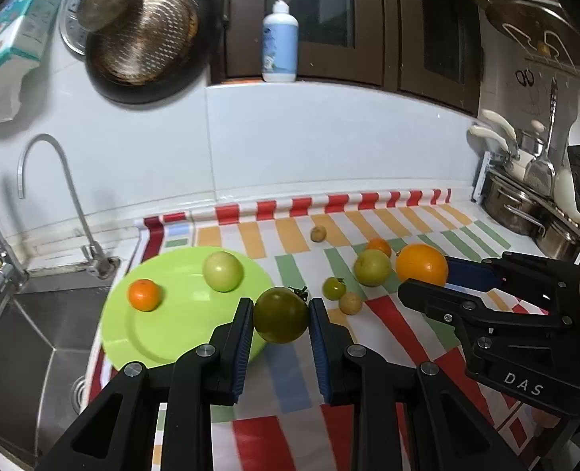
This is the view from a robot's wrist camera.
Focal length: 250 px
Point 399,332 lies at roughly 0.25 m from the camera.
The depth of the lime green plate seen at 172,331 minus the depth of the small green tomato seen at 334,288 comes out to -0.05 m.
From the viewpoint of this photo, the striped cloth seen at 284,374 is 0.21 m away.
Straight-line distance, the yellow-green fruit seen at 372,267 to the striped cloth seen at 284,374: 0.17 m.
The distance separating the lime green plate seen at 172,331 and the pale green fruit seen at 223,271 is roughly 0.09 m.
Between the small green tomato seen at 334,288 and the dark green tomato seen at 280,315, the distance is 0.19 m.
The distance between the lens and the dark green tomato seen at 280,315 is 0.11 m.
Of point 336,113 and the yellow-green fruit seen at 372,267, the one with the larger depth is point 336,113.
